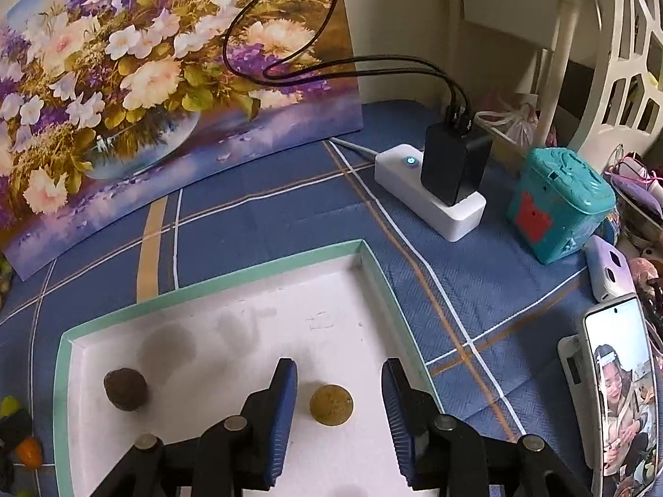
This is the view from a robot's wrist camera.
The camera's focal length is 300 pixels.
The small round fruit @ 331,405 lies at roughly 16 cm from the camera.
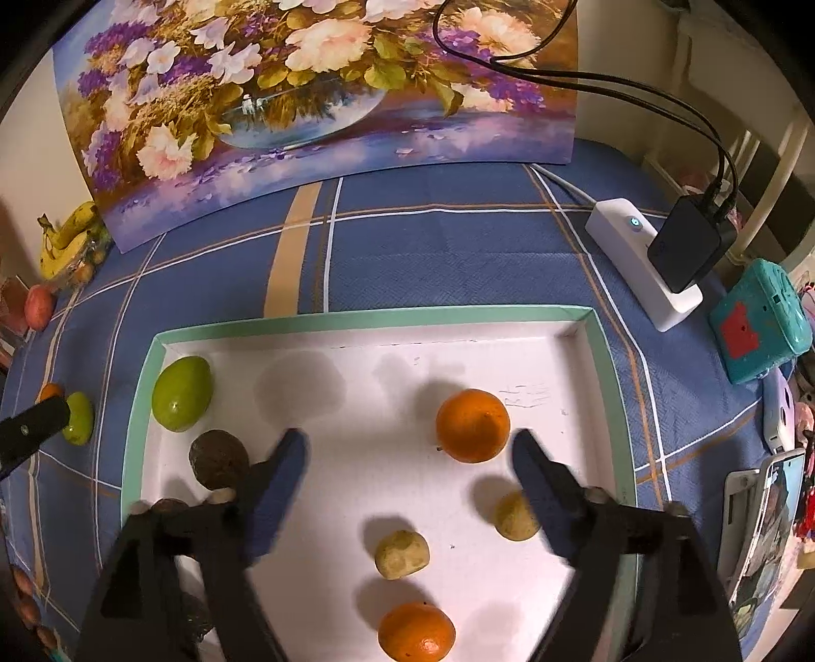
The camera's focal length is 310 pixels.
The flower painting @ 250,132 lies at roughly 22 cm from the camera.
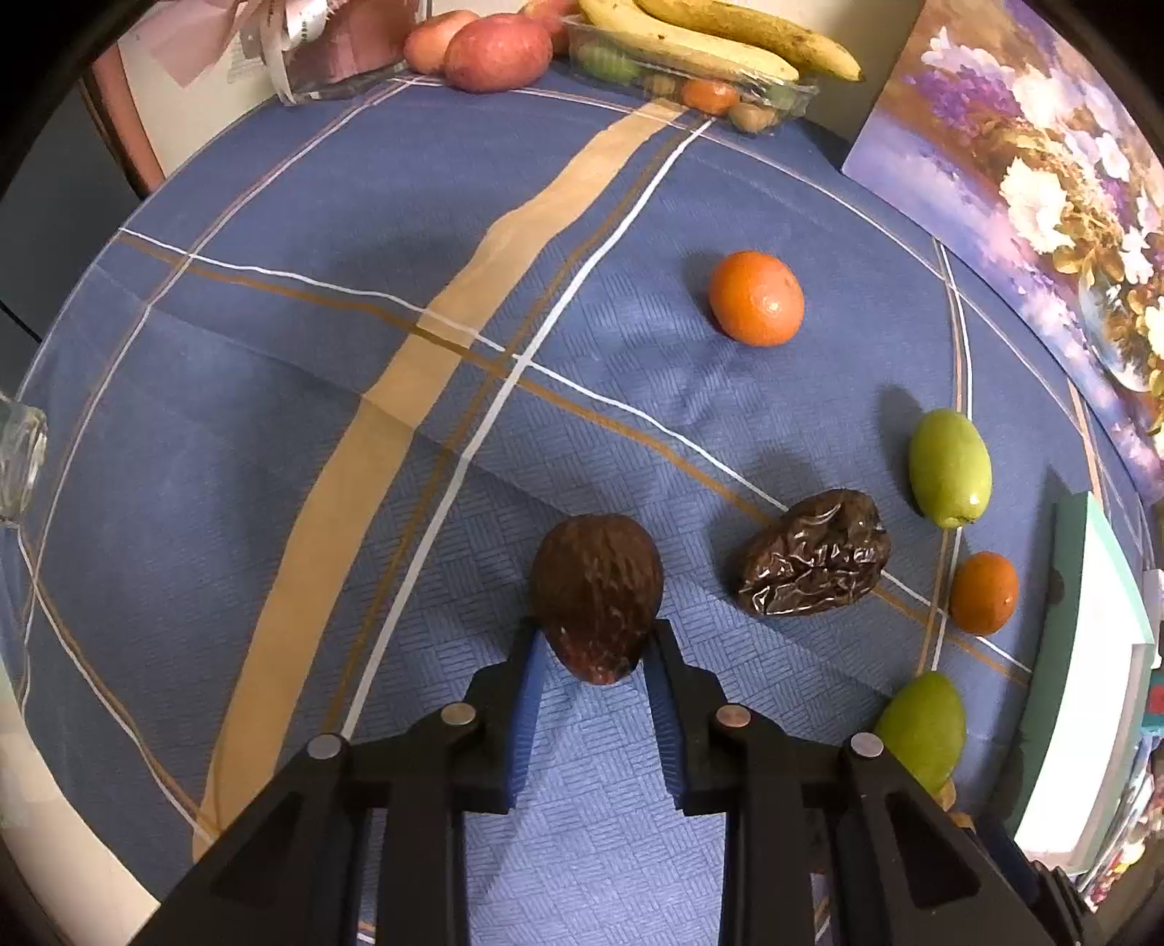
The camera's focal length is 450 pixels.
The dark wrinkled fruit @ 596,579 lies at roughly 10 cm from the camera.
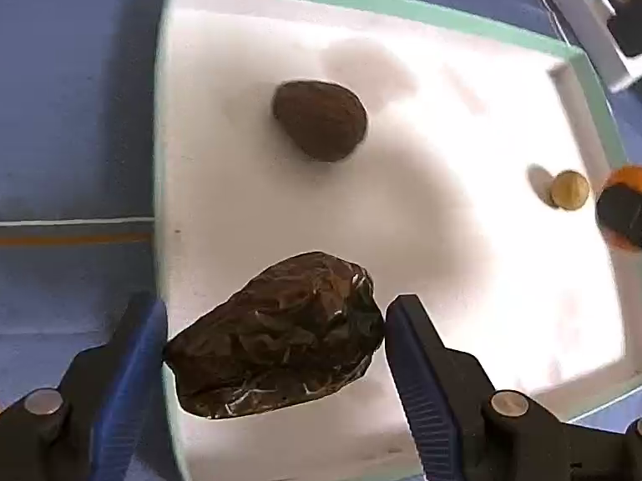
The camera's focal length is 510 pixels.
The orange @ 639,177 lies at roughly 17 cm from the camera.
